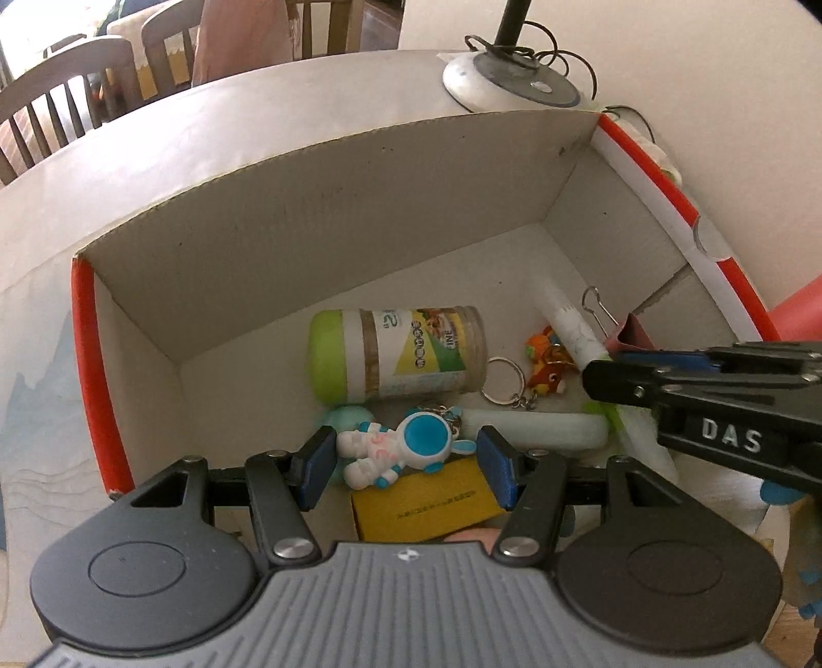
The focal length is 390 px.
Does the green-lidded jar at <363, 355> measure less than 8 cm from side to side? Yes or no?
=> yes
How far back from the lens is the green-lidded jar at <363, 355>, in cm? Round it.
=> The depth is 16 cm.
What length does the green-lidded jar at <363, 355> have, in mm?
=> 80 mm, roughly.
